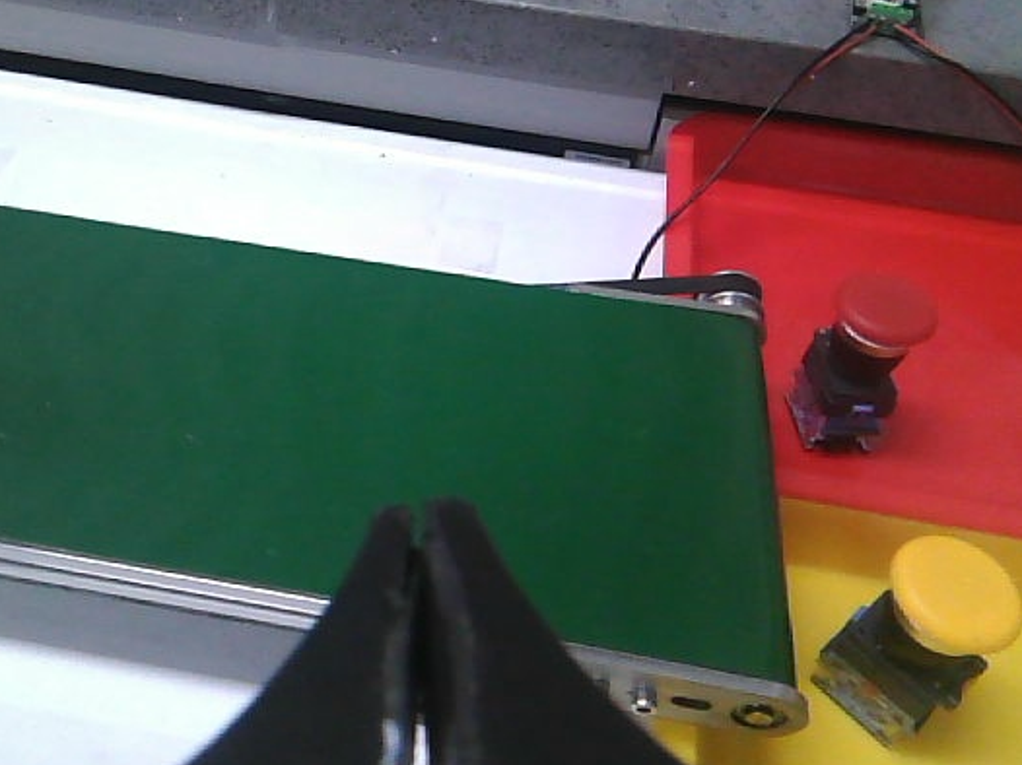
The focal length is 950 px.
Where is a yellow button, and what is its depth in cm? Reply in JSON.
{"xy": [958, 600], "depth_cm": 29.0}
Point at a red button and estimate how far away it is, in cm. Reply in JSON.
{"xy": [888, 311], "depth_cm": 37.2}
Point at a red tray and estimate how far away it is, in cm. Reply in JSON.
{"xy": [820, 204], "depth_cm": 53.4}
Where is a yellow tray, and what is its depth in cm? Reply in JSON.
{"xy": [980, 752], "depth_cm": 33.4}
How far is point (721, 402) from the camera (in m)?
0.347
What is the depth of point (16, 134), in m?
0.564
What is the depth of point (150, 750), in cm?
32.5
